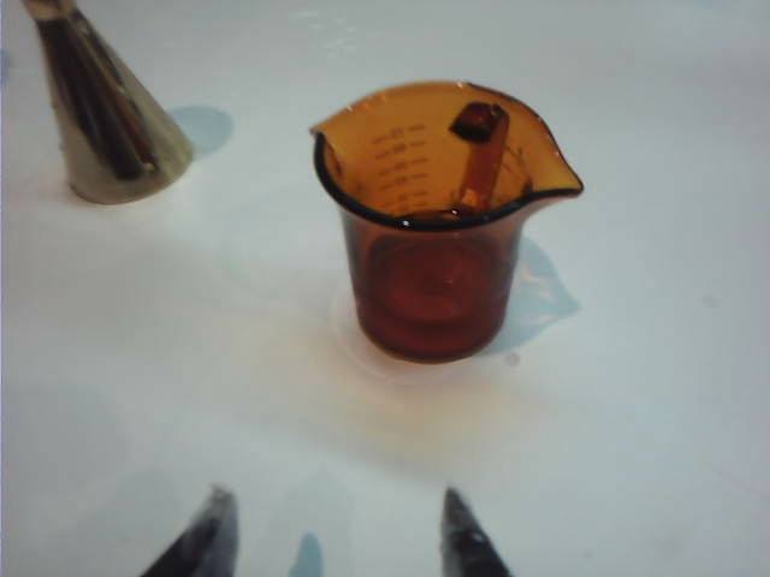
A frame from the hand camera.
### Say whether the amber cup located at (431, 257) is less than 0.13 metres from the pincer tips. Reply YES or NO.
YES.

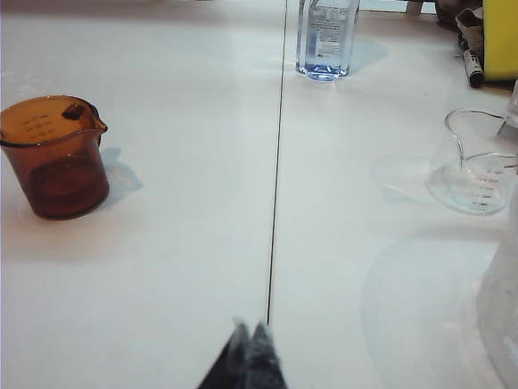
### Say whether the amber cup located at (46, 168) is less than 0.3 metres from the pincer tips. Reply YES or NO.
YES.

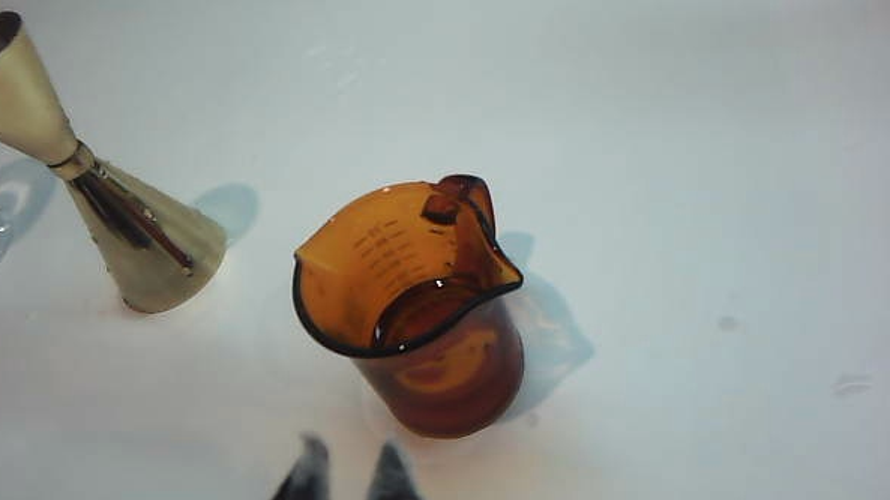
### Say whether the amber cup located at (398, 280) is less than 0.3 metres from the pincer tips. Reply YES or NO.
YES.

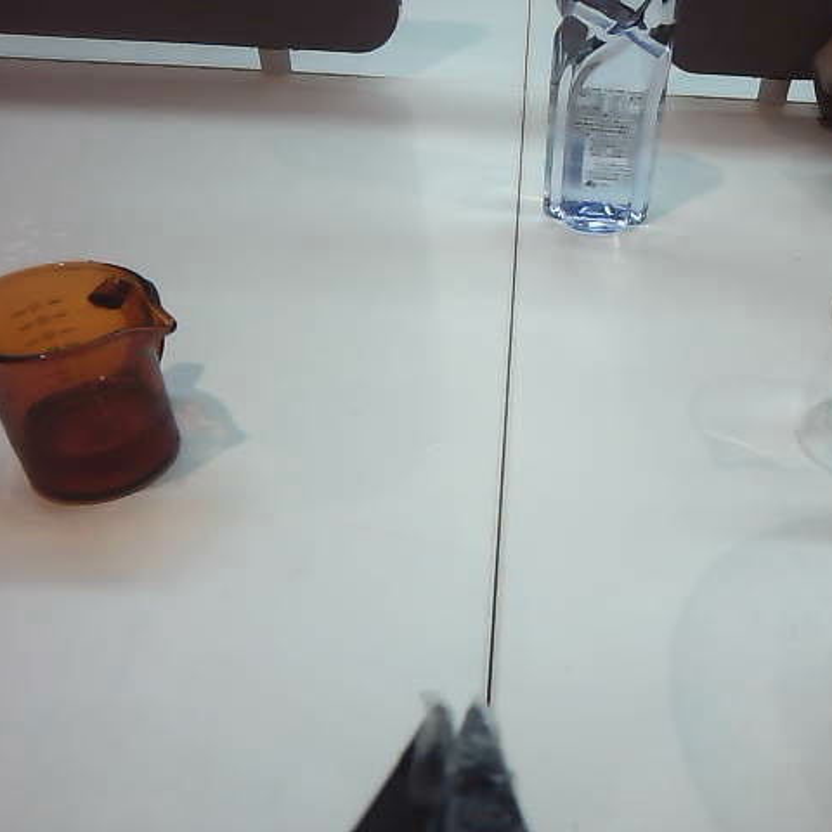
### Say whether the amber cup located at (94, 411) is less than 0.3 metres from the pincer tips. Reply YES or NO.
YES.

